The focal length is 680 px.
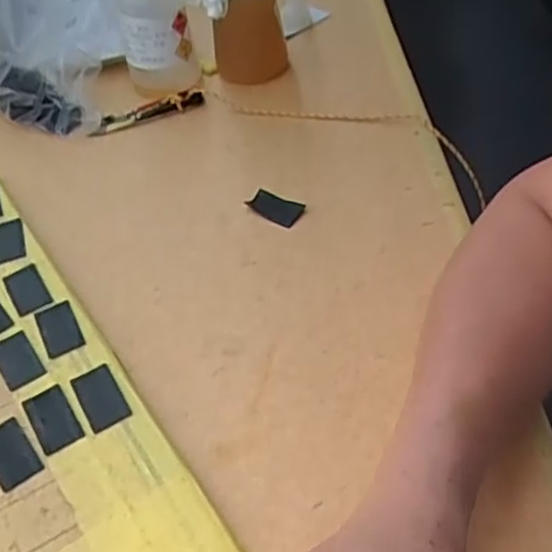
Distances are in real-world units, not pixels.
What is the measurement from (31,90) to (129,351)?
12.18 inches

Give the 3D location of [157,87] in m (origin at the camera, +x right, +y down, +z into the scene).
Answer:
(-0.107, -0.170, 0.623)

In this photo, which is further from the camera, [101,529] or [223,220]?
[223,220]

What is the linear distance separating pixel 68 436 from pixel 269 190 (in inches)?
9.47

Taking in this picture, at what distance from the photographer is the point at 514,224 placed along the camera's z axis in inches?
14.03

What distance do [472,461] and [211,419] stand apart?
16.0 centimetres

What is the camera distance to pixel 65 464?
0.361 metres

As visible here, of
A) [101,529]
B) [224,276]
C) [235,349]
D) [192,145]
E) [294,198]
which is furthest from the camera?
[192,145]

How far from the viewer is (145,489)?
34.8 cm

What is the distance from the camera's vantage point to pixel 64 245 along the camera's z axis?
0.493 metres

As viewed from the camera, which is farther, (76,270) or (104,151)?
(104,151)

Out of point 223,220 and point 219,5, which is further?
point 219,5

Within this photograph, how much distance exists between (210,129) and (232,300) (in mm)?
197

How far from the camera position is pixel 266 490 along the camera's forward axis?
351 millimetres

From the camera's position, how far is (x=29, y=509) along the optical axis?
13.59 inches

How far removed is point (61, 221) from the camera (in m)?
0.508

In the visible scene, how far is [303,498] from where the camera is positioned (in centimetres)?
34.6

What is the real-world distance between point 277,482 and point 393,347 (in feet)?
0.354

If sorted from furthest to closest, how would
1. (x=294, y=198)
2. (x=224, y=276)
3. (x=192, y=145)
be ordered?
(x=192, y=145)
(x=294, y=198)
(x=224, y=276)

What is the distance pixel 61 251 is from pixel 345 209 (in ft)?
0.673

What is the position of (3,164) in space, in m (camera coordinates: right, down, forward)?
(-0.225, -0.092, 0.566)

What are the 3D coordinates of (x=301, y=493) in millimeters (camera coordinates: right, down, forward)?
(13, 112, 348)

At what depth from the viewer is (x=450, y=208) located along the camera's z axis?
0.481 m
